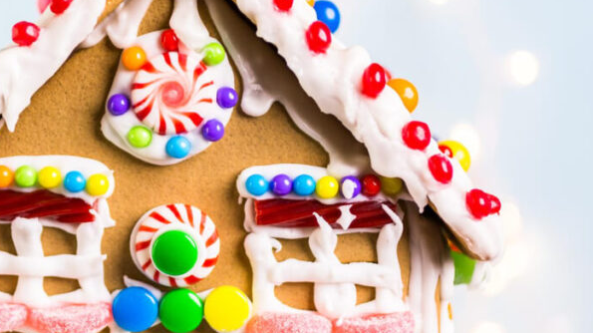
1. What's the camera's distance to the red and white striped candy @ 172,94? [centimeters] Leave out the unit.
46.3
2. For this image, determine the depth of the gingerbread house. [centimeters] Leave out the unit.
46.8
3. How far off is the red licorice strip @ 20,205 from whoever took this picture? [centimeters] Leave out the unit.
46.9
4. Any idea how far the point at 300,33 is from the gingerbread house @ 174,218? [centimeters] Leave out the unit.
6.4
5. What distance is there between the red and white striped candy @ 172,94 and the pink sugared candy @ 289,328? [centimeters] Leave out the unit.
7.5
